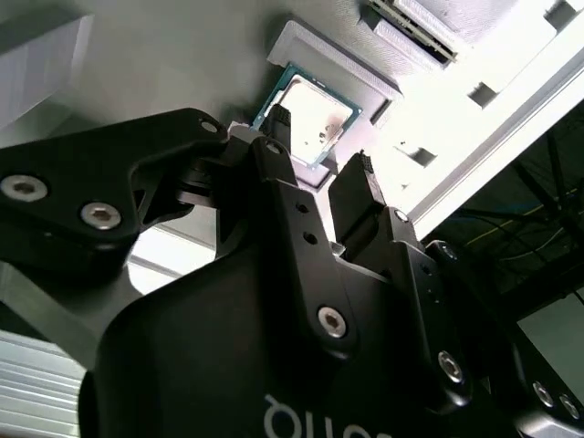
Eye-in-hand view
(1) The spot at pixel 119,191 and the cpu at 315,104: how much farther off is the second one in inches?
Solution: 3.2 inches
(2) What's the z-distance of the spot at pixel 239,39 from the camera in inches?
Solution: 5.9 inches
(3) Along the viewing direction, how far away is the spot at pixel 202,227 in inches?
Solution: 8.7 inches
